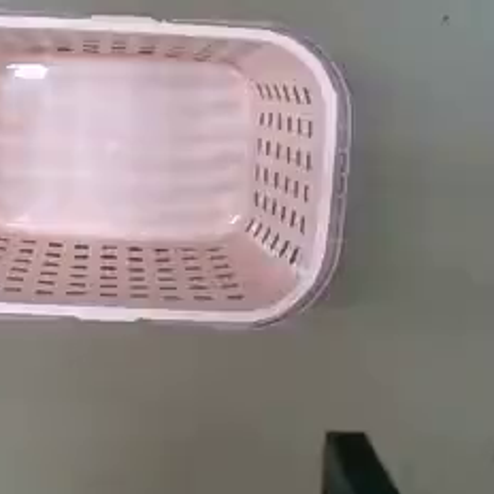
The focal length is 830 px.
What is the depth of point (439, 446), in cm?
74.6
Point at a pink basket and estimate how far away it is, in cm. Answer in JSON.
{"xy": [90, 169], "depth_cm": 70.1}
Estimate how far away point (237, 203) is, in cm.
70.5
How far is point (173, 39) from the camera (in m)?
0.550
